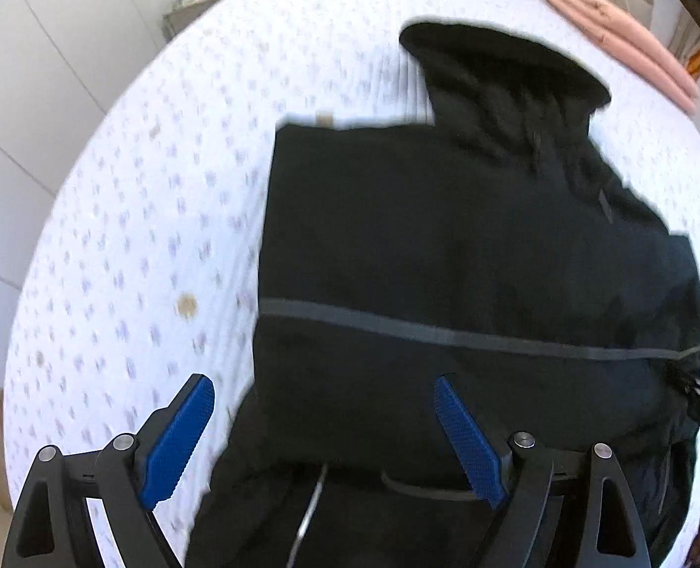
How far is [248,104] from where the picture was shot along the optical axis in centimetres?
30.1

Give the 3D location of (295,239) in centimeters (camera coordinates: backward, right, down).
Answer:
(-21.3, -3.9, -3.2)

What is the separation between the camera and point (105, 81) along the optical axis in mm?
315

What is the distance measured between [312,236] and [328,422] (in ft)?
0.417

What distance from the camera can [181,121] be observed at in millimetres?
299

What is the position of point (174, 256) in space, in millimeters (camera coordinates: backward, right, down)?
(-239, -156, -26)

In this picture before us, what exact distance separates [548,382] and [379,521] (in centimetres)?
15.6

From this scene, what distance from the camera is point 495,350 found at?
0.194 meters

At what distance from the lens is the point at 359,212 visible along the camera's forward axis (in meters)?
0.223

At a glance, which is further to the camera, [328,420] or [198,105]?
[198,105]

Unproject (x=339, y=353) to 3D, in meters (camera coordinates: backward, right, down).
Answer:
(-0.186, -0.007, 0.043)

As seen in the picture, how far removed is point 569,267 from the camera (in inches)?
8.26

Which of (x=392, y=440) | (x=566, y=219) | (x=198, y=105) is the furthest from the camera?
(x=198, y=105)

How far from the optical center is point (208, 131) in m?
0.288

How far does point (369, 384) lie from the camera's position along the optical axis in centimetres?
17.9

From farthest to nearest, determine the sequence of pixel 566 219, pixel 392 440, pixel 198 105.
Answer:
pixel 198 105 → pixel 566 219 → pixel 392 440

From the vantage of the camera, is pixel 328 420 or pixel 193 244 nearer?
pixel 328 420

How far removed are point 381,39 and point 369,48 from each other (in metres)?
0.043

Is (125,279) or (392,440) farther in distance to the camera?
(125,279)

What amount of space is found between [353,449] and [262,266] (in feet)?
0.450

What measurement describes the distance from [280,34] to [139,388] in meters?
0.527

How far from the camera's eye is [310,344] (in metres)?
0.186

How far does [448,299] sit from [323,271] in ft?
0.292
